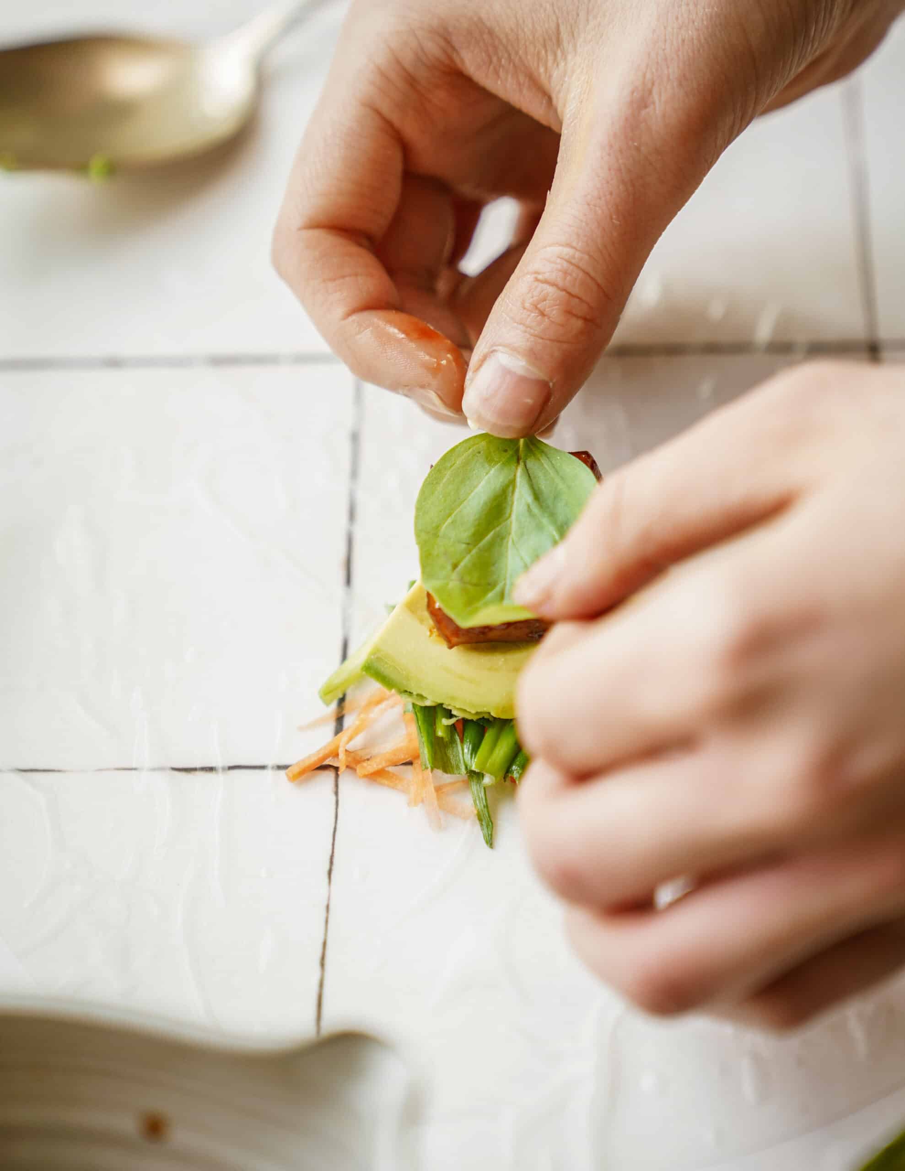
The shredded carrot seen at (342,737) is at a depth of 292 mm.
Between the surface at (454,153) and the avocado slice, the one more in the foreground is the avocado slice.
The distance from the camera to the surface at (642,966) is 215 mm.
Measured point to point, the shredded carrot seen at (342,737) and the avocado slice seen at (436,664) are 30 mm apart.
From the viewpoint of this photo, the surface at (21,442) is 334 mm away.
